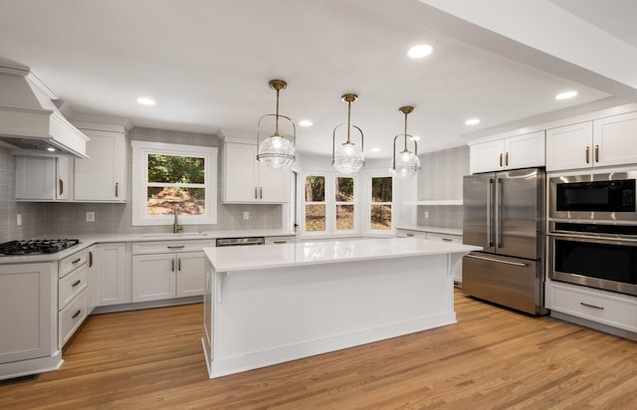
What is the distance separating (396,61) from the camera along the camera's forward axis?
2.24 metres

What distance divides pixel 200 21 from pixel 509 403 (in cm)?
305

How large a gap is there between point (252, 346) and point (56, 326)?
152 centimetres

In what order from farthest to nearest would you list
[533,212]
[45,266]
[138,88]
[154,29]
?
1. [533,212]
2. [138,88]
3. [45,266]
4. [154,29]

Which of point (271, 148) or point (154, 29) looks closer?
point (154, 29)

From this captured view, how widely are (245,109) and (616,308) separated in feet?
14.0

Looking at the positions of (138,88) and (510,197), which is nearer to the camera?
(138,88)

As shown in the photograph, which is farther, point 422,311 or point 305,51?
point 422,311

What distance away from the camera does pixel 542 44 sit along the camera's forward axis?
5.67ft

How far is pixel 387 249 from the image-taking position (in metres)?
2.92

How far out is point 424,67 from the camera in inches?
91.5

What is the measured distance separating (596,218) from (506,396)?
2.18 m

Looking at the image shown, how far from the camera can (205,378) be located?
2238 mm

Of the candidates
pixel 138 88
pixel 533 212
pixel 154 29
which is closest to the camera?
pixel 154 29

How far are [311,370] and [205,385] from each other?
30.2 inches

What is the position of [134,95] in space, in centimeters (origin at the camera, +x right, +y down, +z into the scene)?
(-178, -107, 297)

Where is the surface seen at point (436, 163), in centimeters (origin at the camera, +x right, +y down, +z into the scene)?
(220, -77, 570)

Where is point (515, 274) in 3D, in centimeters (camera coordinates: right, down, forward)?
(237, 83, 368)

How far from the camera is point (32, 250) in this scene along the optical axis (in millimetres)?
2420

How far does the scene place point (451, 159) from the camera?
540 centimetres

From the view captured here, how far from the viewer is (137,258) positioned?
362cm

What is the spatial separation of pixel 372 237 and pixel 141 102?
193 inches

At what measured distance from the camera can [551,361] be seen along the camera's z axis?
2512 millimetres
